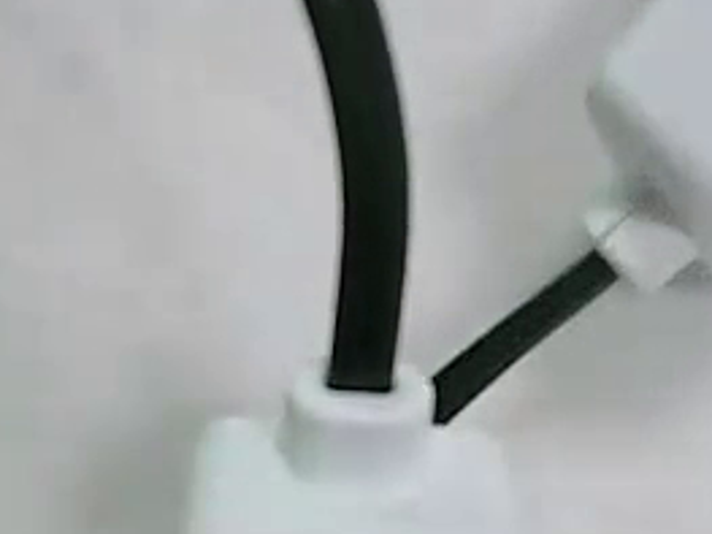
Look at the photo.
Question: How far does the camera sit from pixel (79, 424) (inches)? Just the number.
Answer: 5.9

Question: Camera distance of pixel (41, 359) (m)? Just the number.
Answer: 0.154

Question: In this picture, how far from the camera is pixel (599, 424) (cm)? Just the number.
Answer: 13.1

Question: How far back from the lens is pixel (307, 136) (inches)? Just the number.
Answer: 6.0

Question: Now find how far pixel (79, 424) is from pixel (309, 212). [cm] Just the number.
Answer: 3.9

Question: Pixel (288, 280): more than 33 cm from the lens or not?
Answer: no

